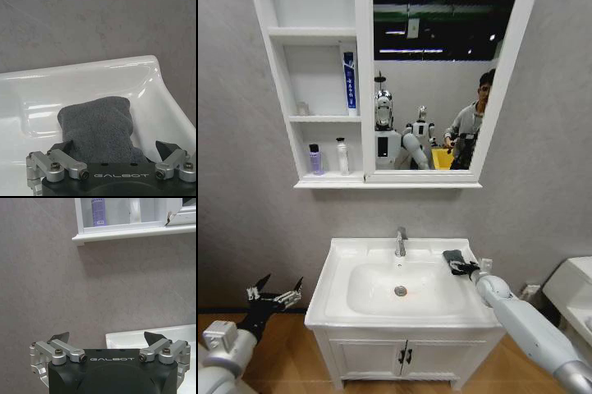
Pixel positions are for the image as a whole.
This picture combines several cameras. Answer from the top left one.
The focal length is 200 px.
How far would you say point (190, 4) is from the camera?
0.967 feet

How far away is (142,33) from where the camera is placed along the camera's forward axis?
0.311m

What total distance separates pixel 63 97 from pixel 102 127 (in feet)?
0.382

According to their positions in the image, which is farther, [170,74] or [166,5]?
[170,74]

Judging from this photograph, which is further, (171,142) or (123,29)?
(123,29)

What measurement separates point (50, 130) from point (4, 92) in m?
0.097

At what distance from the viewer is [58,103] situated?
30.5 centimetres

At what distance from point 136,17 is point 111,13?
0.040 metres

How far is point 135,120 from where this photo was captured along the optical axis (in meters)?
0.278

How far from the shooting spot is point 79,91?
306 millimetres

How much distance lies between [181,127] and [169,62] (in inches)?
6.27

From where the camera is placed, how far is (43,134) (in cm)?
28.6

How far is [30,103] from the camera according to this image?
308mm

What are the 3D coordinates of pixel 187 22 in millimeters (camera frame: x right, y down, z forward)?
(141, -120, 308)

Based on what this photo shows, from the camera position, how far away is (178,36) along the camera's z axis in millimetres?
319

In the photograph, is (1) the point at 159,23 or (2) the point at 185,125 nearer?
(2) the point at 185,125

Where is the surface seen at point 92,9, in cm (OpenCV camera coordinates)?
(-0.8, -12.8, 28.7)

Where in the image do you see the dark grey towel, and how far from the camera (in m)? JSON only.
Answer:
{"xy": [95, 127], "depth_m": 0.213}
